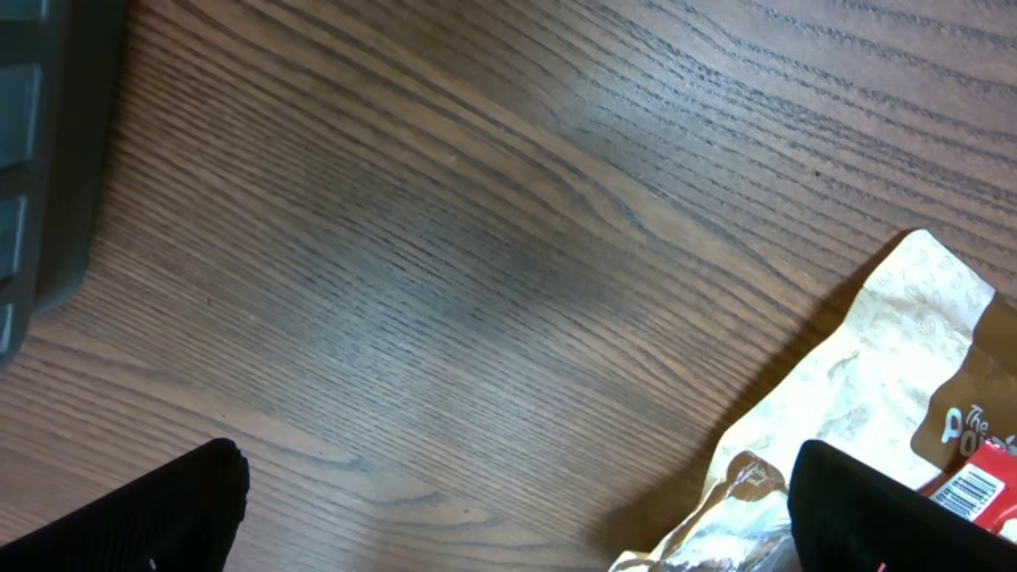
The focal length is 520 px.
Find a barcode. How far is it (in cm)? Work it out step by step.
Position in the image: (973, 490)
Edge pixels: (953, 476), (984, 507)
Size in pixels = √((984 − 953)² + (507 − 476)²) = 44 px
True size ≈ 1.5 cm
Depth = focal length × true size ÷ size in pixels = 520 × 1.5 ÷ 44 = 17.7 cm
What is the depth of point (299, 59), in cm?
16.6
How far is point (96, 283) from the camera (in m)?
0.203
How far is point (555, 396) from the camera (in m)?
0.215
